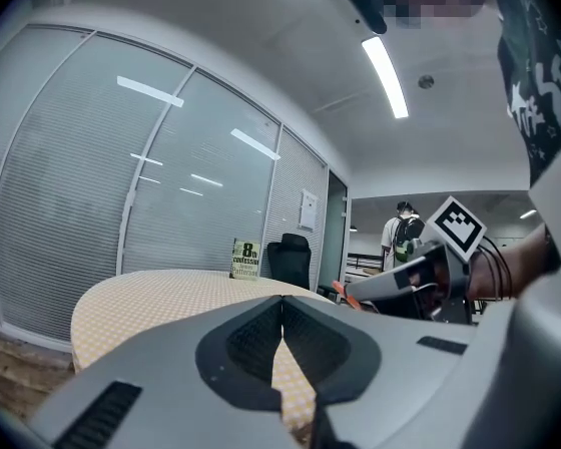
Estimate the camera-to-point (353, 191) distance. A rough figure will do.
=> 2.9 metres
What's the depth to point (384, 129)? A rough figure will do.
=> 2.3 metres
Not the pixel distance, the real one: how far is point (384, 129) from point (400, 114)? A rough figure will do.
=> 0.9 metres
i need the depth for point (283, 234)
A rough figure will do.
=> 1.6 metres
